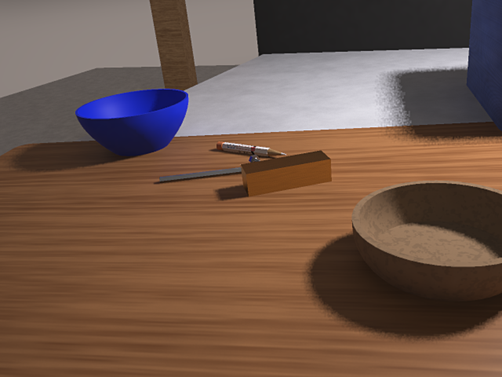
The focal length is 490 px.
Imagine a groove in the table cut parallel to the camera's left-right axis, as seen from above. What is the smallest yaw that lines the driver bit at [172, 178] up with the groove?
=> Around 3°.
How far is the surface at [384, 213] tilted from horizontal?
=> Around 72°.
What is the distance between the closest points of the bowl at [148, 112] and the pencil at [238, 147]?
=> Around 2.0 inches.
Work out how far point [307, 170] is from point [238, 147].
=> Around 4.6 inches.
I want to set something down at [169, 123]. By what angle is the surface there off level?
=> Around 64°.
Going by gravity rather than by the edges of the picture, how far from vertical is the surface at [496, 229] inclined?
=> Around 32°.
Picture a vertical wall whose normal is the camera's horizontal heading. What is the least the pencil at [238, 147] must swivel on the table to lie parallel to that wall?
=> Around 35°.
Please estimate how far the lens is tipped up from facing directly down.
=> Around 66°.
